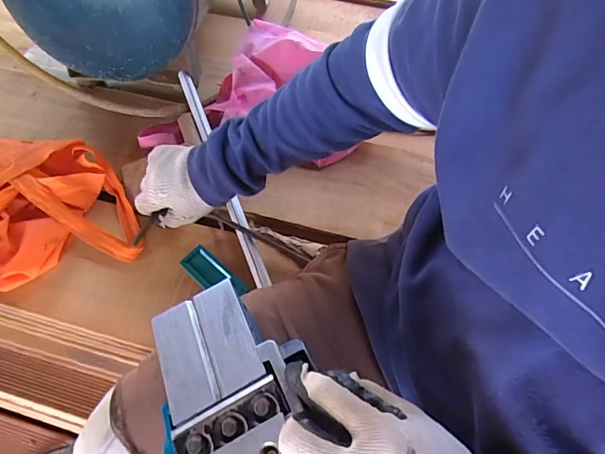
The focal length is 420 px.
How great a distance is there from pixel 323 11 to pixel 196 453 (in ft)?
3.38

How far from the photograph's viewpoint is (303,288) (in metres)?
0.43

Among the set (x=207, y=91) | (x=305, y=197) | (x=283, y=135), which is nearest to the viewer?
(x=283, y=135)

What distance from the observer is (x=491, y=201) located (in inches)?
10.39

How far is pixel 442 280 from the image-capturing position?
317 mm

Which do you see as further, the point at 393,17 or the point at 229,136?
the point at 229,136

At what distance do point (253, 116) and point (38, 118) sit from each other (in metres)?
0.49

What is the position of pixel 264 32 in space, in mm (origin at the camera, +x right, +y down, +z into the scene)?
(-70, -352, 729)

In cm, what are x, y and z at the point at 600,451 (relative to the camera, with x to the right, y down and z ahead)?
(15.7, 11.8, 24.7)

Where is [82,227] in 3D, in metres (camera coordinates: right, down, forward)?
(-0.318, 0.000, 0.592)

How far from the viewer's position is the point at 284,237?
61.5cm

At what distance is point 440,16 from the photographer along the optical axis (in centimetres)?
28.4

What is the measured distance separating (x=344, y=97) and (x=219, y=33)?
709 mm

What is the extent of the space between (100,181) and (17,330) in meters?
0.24

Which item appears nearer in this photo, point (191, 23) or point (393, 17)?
point (393, 17)

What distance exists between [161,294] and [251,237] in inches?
5.70

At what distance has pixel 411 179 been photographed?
2.206ft

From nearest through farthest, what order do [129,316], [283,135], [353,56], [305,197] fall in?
[353,56], [283,135], [129,316], [305,197]

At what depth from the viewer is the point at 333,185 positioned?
0.67 metres

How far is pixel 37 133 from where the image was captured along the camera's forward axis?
707 millimetres

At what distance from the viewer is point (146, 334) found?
1.811ft

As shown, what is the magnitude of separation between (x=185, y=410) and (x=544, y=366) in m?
0.23

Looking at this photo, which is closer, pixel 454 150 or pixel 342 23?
pixel 454 150
